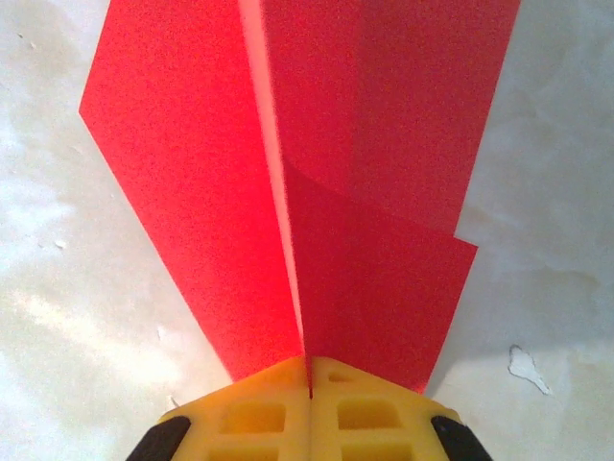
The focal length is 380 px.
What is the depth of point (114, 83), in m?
0.09
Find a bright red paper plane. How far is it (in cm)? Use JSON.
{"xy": [211, 173], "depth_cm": 9.4}
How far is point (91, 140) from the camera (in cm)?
9.3
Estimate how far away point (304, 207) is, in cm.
9.5
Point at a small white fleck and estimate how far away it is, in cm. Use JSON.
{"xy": [527, 368], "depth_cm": 10.2}
